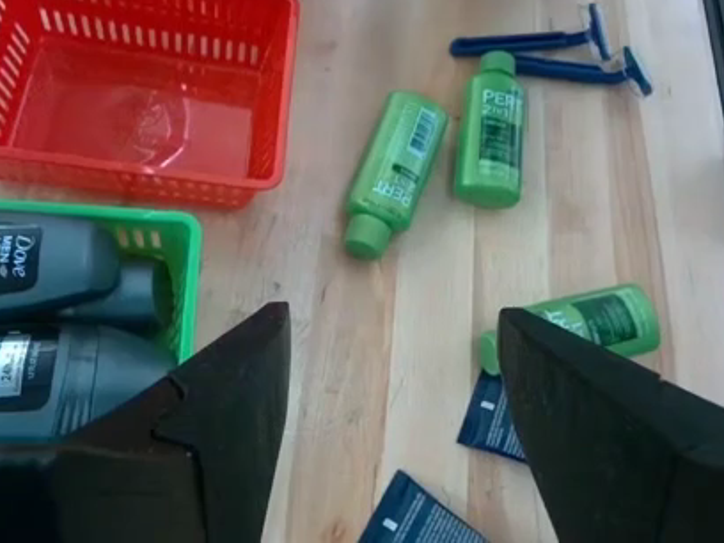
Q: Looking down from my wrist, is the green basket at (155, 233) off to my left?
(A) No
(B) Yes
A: B
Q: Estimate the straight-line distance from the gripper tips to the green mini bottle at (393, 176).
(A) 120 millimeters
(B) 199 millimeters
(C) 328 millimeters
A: B
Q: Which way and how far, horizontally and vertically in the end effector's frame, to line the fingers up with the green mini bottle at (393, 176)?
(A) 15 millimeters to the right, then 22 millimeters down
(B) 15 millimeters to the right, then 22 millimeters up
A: A
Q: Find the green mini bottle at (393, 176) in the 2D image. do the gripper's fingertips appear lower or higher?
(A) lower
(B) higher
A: A
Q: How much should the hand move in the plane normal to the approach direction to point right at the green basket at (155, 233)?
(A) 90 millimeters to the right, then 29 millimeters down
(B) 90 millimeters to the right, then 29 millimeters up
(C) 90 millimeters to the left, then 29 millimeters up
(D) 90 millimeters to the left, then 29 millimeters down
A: D
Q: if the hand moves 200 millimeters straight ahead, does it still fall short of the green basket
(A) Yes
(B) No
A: B
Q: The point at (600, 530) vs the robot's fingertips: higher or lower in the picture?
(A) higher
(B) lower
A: B
